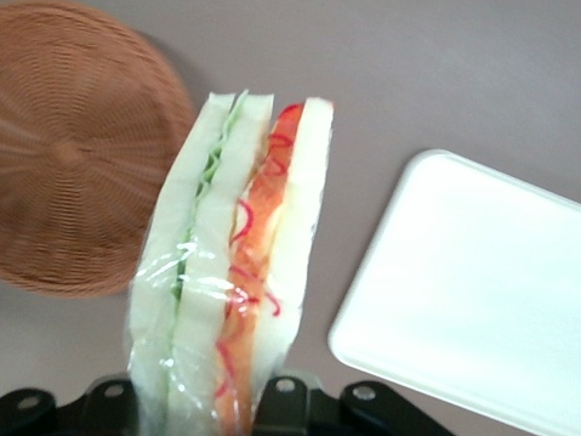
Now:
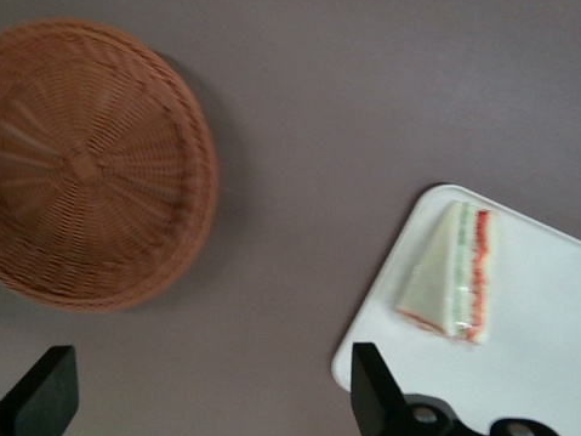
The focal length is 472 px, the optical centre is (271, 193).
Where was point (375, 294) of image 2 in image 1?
[367, 265]
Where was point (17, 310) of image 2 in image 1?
[9, 301]
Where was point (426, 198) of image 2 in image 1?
[412, 164]
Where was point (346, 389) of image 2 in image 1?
[344, 361]
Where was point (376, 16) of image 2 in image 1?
out of view
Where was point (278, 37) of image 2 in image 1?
[256, 8]
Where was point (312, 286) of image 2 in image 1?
hidden
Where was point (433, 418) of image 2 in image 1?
on the gripper
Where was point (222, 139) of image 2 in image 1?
hidden
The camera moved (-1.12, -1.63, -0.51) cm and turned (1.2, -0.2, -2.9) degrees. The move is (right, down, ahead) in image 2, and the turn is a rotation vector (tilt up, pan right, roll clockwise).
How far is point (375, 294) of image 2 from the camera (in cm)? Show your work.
Match in image 1: (367, 265)
Lens distortion: small
Without the rotation = (367, 265) rotated by (-1.2, 0.2, 2.9) degrees = (365, 280)
Shift in y = 280 − 294 = -14 px
Pixels from centre = 280 − 193 = 87 px
Depth = (focal length × move down − pixels from centre × move ahead) / shift = (472 × (-1.63) − 87 × (-0.51)) / (-14) = (-769.36 − (-44.37)) / (-14) = -724.99 / (-14) = 51.8 cm
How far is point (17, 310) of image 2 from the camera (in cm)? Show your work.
Match in image 1: (9, 301)
Lens distortion: small
Without the rotation = (9, 301) rotated by (-1.2, 0.2, 2.9) degrees = (5, 298)
Shift in x = 5 − 17 = -12 px
Pixels from centre = 5 − 271 = -266 px
Depth = (focal length × move right − pixels from centre × move ahead) / shift = (472 × (-1.12) − (-266) × (-0.51)) / (-12) = (-528.64 − 135.66) / (-12) = -664.3 / (-12) = 55.4 cm
